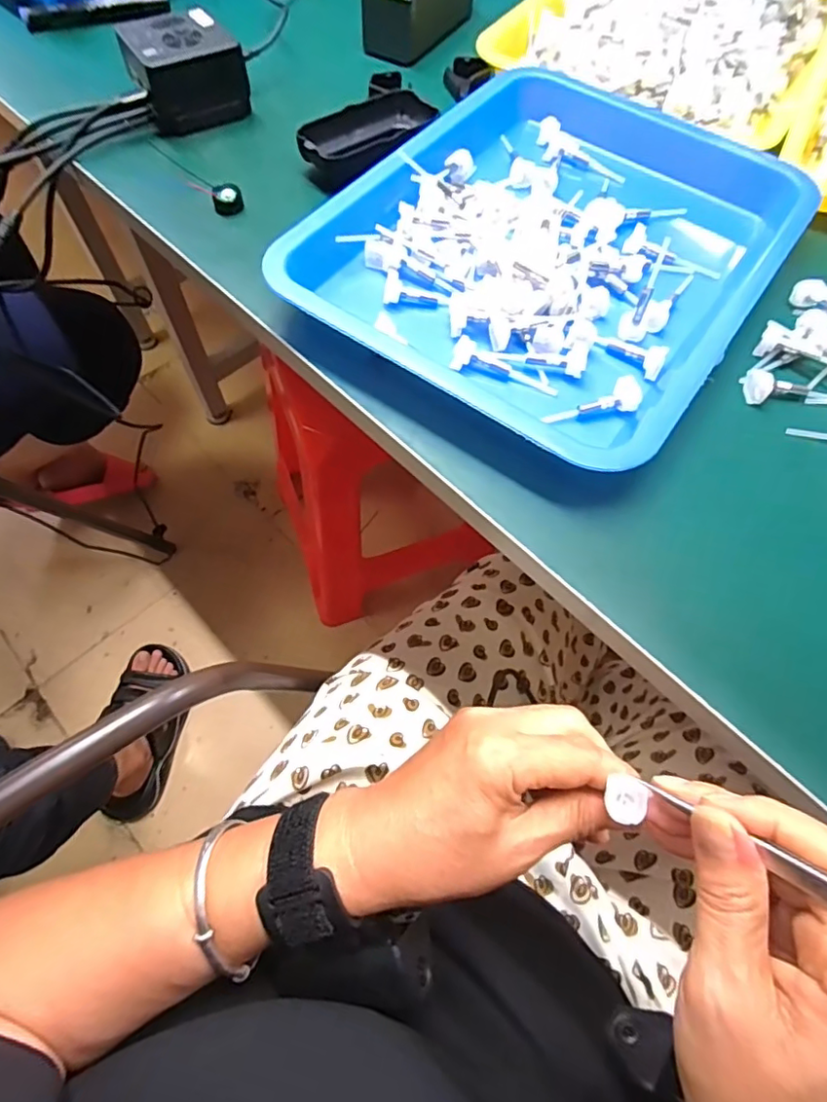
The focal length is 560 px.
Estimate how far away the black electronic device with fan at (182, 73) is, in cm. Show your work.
Opposite edges: (171, 12), (203, 131)
Real size ~ 10.0 cm
Size in pixels = sqrt((203 - 171)**2 + (131 - 12)**2) = 123 px
Depth = focal length * real size / size in pixels = 560 * 10.0 / 123 = 45.5 cm
